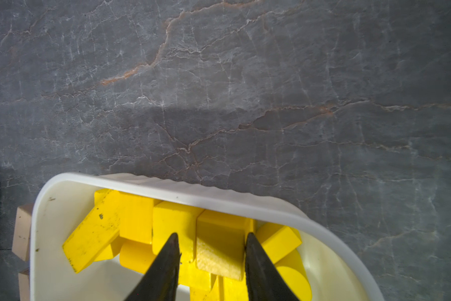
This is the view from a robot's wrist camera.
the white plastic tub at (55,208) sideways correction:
Left: 141 millimeters.
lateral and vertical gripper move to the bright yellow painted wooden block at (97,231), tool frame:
Left: 98 millimeters, then down: 38 millimeters.
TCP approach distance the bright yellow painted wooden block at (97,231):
37 millimeters.
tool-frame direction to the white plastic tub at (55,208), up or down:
Down.
